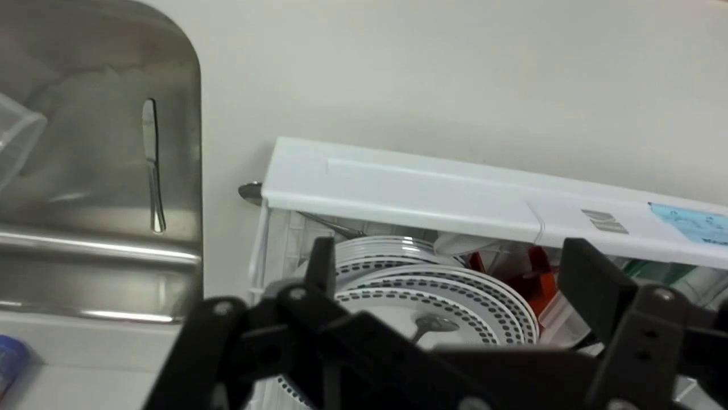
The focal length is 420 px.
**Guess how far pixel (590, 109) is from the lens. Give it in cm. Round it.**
Around 38 centimetres.

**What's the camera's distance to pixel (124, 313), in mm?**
577 millimetres, roughly.

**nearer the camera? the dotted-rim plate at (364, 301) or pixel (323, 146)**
Pixel (323, 146) is closest.

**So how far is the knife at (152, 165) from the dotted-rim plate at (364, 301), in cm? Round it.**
~36 centimetres

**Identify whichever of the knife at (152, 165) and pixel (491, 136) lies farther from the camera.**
The knife at (152, 165) is further.

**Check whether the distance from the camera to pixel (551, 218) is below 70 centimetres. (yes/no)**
Yes

